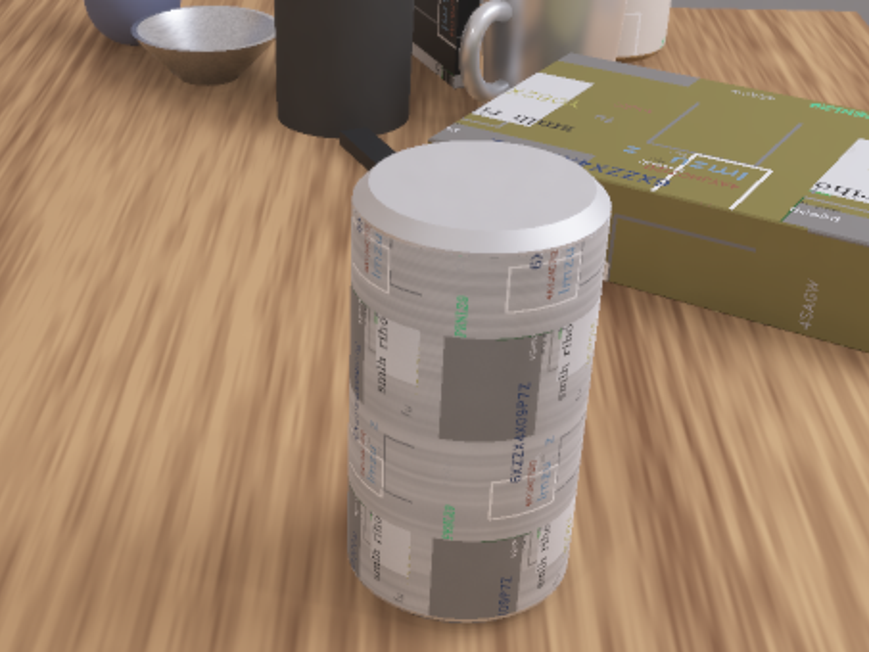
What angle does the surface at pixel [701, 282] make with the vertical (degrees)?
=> about 0 deg
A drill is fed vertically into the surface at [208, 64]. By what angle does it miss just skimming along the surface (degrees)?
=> about 42 deg
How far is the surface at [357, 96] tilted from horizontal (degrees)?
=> about 89 deg
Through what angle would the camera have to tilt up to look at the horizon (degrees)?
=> about 28 deg
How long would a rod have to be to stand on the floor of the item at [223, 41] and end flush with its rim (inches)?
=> about 0.8 inches
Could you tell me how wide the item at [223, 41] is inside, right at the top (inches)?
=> about 3.0 inches
